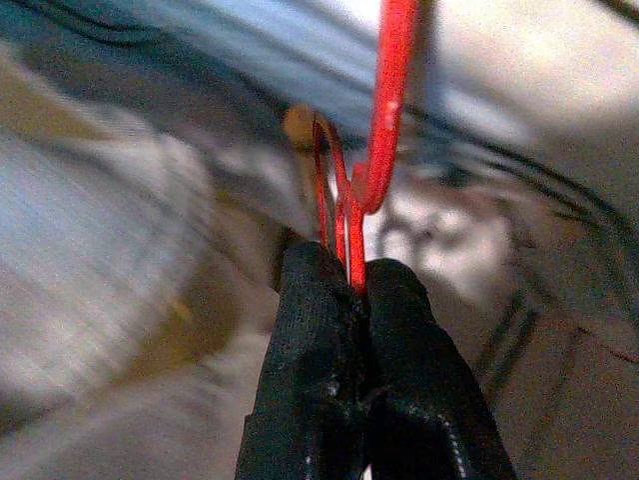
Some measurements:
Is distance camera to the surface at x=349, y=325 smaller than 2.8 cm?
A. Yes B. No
B
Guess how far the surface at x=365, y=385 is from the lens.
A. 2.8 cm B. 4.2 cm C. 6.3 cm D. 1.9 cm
C
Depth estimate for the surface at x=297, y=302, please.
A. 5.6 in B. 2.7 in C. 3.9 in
B
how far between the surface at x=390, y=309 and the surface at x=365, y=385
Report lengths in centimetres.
1.4 cm
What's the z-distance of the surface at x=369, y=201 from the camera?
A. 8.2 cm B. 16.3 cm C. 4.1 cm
A
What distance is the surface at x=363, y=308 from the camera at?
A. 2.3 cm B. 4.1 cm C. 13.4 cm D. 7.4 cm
D
